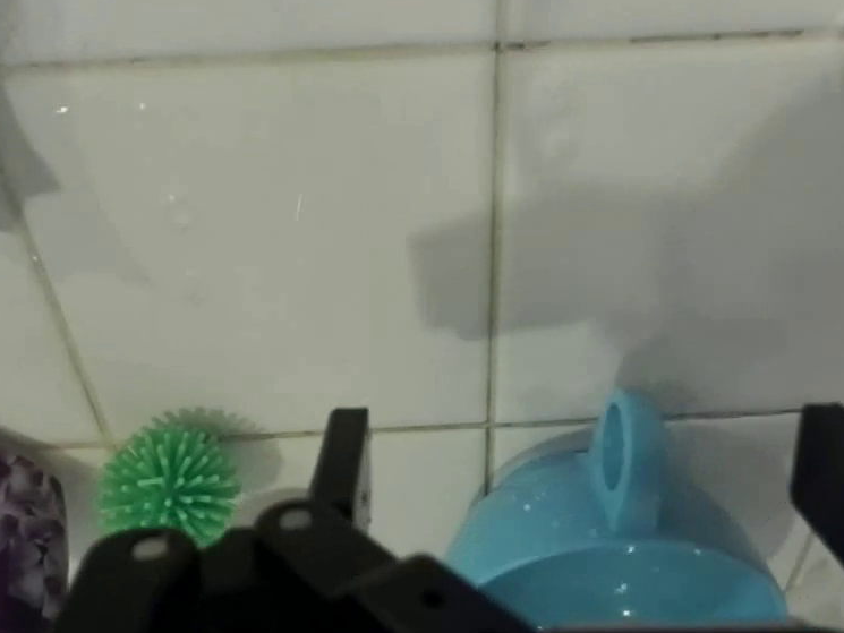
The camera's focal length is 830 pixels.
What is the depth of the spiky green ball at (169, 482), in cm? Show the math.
Real size ~ 3.6 cm
Edges: (102, 472), (236, 493)
Apparent size = sqrt((236 - 102)**2 + (493 - 472)**2) = 136 px
Depth = focal length * real size / apparent size = 830 * 3.6 / 136 = 22.0 cm
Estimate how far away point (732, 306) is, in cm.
22.0
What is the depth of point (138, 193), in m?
0.193
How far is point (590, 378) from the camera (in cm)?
23.6
